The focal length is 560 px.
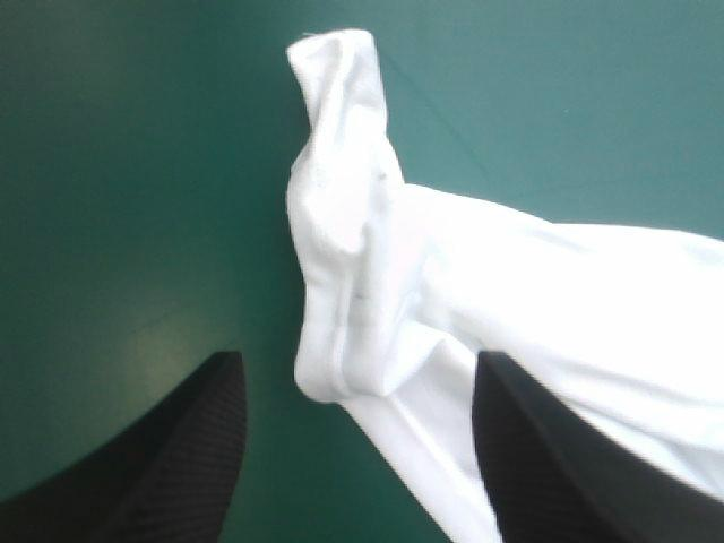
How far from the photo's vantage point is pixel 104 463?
0.075 metres

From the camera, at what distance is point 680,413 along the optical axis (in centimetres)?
23.0

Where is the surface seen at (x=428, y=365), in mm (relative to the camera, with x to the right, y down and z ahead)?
(31, 53, 243)

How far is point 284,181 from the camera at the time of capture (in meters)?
0.246

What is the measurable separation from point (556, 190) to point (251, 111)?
0.447 ft

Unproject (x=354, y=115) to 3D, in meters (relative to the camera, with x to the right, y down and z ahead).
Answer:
(-0.001, -0.055, 0.240)

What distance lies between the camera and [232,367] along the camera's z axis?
107mm

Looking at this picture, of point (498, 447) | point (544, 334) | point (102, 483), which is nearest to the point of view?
point (102, 483)

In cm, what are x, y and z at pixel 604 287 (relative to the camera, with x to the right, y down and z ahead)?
(10.3, 1.9, 23.5)

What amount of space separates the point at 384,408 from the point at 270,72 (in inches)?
6.10

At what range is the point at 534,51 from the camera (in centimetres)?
24.1

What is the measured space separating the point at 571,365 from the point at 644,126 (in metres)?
0.106

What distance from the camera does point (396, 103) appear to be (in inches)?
9.57

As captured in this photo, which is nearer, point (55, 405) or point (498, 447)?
point (498, 447)

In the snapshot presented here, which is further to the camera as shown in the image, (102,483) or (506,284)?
(506,284)

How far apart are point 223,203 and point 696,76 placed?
0.209 m

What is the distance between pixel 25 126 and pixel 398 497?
0.765ft

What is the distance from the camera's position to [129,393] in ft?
0.831

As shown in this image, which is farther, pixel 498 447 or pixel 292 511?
pixel 292 511

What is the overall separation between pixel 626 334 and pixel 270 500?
17.0 centimetres

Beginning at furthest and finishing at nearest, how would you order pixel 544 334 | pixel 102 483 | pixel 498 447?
pixel 544 334 → pixel 498 447 → pixel 102 483

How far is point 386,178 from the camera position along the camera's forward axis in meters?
0.239

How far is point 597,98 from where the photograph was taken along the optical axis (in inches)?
9.44
